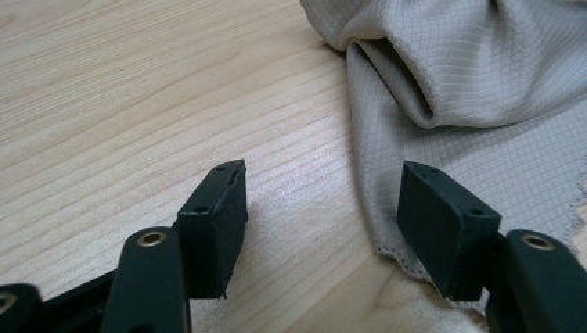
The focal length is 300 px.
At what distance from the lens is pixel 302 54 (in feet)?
0.503

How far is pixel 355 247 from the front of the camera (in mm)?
103

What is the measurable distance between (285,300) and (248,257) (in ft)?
0.061

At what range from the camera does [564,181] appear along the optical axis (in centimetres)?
10.1

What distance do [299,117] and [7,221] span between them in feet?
0.380

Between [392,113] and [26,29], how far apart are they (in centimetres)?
19.7

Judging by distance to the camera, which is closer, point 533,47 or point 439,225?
point 439,225

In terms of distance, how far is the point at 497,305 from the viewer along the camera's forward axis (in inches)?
2.42

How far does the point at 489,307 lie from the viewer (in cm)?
6.3

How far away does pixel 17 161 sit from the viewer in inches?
4.72

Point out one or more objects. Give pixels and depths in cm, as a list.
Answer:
- cloth [485, 89]: 10.2 cm
- tabletop [139, 104]: 13.6 cm

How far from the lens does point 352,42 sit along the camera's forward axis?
4.94 inches

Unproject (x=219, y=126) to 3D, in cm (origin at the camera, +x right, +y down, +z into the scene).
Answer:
(-3.2, -1.7, 12.9)

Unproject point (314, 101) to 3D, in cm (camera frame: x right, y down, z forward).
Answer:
(1.0, -2.9, 13.7)

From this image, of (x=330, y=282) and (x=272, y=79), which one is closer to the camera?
(x=330, y=282)

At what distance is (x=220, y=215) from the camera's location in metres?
0.070

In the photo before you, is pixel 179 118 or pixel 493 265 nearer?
pixel 493 265

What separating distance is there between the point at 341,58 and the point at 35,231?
146mm
